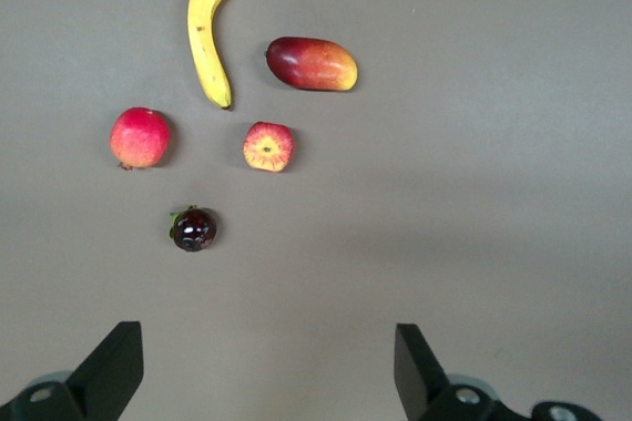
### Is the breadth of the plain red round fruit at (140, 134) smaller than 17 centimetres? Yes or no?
Yes

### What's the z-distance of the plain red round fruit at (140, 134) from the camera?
Around 54.8 centimetres.

